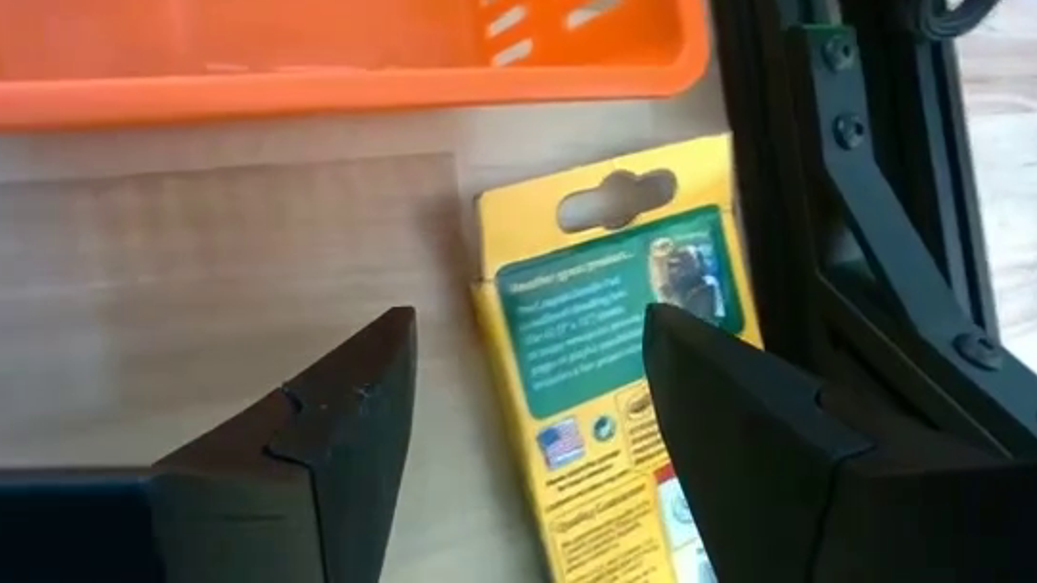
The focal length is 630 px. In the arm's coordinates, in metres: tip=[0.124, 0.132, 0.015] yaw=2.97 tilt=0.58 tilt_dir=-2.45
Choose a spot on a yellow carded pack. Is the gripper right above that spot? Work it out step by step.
Yellow carded pack: at (623, 374)
Going straight down, the gripper lands at: (495, 330)
Offset right in the picture ≈ 0.032 m
Offset up in the picture ≈ -0.011 m
Picture right, in the arm's axes = (cos(yaw), sin(yaw)) = (cos(2.97), sin(2.97)) = (-0.985, 0.171)
Picture up, in the arm's axes = (-sin(yaw), cos(yaw)) = (-0.171, -0.985)
Move = offset right × picture right + offset up × picture up = 0.032 × (-0.985, 0.171) + (-0.011) × (-0.171, -0.985) = (-0.030, 0.016) m
Target = tip + move = (0.124, 0.132) + (-0.030, 0.016) = (0.094, 0.148) m
Distance to move = √((-0.030)² + 0.016²) = 0.034 m
Lined up (within 0.02 m)? 0.034 ≥ 0.02, so no
